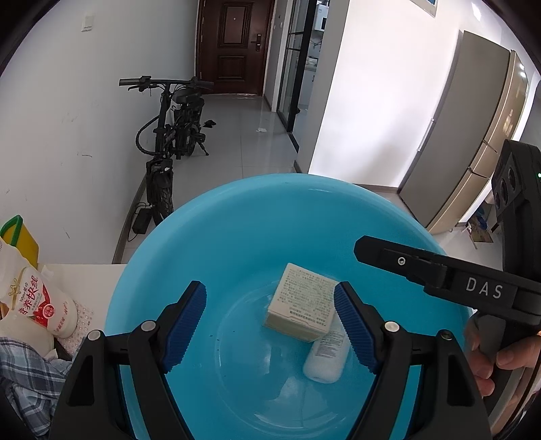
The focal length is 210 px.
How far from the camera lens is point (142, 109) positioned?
1177 mm

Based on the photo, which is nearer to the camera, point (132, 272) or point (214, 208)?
point (132, 272)

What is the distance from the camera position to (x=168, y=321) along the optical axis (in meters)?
0.08

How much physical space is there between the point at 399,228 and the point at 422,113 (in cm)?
161.2

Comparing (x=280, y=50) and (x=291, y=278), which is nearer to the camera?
(x=291, y=278)

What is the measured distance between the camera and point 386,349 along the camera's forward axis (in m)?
0.06

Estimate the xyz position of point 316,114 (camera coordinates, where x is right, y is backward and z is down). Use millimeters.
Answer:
(307, -1216, -764)

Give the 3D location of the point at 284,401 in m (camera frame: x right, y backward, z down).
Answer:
(0.014, -0.159, 0.178)

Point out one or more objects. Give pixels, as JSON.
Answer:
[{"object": "blue checked cloth", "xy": [30, 372]}]

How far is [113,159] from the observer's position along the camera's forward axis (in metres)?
0.90

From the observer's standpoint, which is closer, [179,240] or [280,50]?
[179,240]

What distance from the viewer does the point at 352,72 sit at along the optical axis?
2.913 ft

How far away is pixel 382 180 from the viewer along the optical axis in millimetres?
1619

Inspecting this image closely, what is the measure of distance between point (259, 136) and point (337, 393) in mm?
2258

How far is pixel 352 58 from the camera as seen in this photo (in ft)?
2.68

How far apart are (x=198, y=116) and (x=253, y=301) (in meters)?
1.68

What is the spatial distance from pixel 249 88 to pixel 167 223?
3903 millimetres

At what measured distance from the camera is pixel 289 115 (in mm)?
2131
